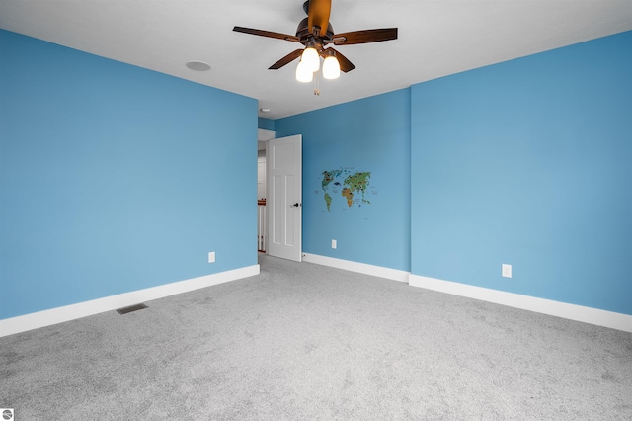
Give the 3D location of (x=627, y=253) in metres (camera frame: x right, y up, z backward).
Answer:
(2.56, -0.35, -2.57)

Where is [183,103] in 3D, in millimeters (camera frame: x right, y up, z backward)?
(-1520, 1226, -3578)

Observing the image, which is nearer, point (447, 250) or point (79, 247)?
point (79, 247)

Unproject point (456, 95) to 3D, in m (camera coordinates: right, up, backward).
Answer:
(1.55, 1.27, -3.44)

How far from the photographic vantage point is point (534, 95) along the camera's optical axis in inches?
116

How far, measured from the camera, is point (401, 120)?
3.98 meters

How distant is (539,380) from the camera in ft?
6.16

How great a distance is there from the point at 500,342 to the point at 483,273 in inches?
41.9

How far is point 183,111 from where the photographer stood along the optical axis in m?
3.58

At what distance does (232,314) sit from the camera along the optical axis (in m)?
2.90

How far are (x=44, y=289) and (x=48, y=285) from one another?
0.13ft

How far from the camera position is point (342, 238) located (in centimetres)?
470

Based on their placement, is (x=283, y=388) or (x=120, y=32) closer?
(x=283, y=388)

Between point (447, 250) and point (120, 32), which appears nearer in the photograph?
point (120, 32)

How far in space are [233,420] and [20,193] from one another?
2.54 metres

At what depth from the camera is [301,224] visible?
5.14m

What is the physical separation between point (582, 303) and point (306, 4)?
333 centimetres

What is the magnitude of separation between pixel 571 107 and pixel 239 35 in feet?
9.69

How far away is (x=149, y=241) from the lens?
3334 millimetres

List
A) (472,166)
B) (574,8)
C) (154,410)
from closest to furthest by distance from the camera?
(154,410) → (574,8) → (472,166)

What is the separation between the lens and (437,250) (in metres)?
3.63

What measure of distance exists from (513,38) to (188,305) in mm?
3830

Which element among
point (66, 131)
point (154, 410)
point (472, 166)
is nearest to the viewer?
point (154, 410)
